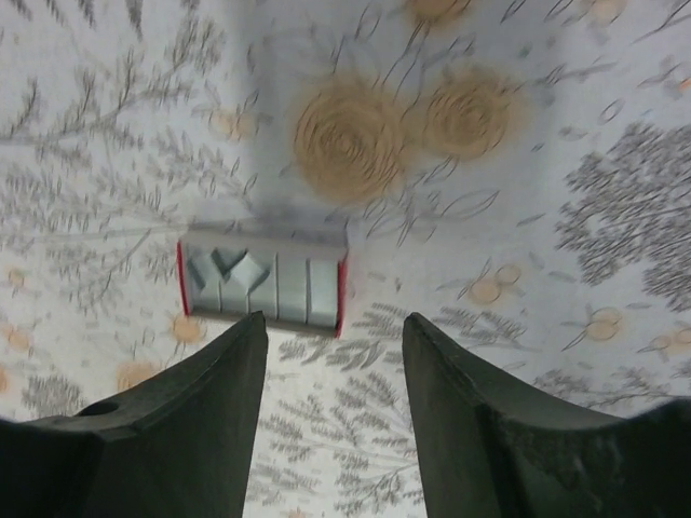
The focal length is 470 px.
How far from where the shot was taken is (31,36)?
0.170m

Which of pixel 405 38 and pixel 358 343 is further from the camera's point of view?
pixel 358 343

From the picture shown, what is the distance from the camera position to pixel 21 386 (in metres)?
0.261

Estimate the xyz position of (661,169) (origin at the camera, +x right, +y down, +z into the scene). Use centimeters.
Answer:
(10.4, -2.9, 15.5)

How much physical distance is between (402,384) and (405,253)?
0.218 feet

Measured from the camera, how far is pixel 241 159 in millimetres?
178

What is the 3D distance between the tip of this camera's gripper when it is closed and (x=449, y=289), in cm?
6.0

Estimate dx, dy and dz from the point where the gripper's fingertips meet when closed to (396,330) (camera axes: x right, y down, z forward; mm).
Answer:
(26, 11, 51)

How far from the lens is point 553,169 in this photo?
161 millimetres

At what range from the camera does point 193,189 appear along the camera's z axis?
0.187 metres

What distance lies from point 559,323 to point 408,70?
0.370 ft

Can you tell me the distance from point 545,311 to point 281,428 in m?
0.142

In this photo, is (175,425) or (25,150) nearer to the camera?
(175,425)

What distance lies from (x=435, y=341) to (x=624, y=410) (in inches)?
5.42

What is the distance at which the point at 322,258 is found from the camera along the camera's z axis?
18.1 cm

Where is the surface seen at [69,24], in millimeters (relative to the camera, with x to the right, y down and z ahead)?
(-100, -85, 166)

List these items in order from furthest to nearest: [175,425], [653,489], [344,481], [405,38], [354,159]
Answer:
[344,481] → [354,159] → [405,38] → [175,425] → [653,489]

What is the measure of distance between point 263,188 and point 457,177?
0.073 metres

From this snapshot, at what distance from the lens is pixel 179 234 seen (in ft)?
0.647

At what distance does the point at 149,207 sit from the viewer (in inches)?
7.64

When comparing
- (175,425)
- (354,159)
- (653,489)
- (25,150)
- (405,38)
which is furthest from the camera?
(25,150)

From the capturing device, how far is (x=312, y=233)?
0.613 feet

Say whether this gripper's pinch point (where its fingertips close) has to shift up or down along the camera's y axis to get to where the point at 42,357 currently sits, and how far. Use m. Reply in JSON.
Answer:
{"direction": "down", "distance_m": 0.034}

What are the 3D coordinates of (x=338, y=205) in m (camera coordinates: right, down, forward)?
(-0.003, -0.020, 0.179)

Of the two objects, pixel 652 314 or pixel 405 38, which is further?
pixel 652 314

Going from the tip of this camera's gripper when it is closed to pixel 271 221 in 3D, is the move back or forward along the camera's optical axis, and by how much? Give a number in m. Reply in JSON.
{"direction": "forward", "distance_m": 0.038}

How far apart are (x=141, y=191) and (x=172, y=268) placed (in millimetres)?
36
